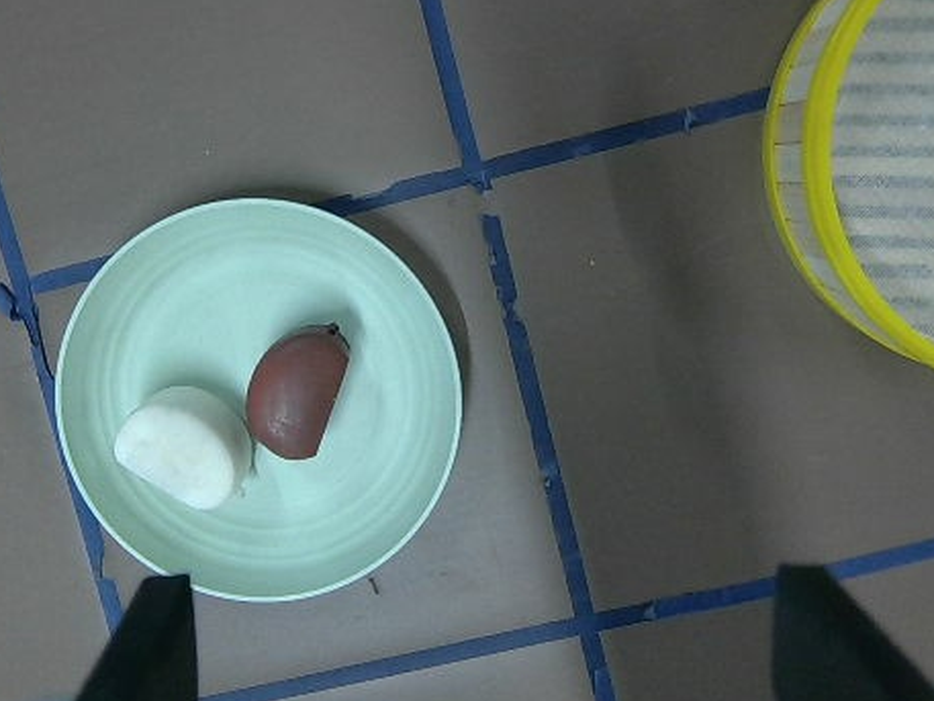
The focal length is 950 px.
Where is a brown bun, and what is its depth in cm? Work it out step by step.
Location: (299, 391)
Edges: (270, 451), (319, 325)
Span in pixels = sqrt((319 - 270)**2 + (451 - 325)**2) = 135 px
Real span ~ 6.4 cm
Distance = focal length * real span / span in pixels = 950 * 6.4 / 135 = 45.0 cm
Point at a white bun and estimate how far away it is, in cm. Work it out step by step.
Location: (187, 448)
Edges: (135, 412), (241, 477)
Span in pixels = sqrt((241 - 135)**2 + (477 - 412)**2) = 124 px
Real span ~ 6.0 cm
Distance = focal length * real span / span in pixels = 950 * 6.0 / 124 = 46.0 cm
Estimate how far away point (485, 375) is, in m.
0.486
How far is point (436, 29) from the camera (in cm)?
47.2
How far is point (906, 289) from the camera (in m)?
0.427
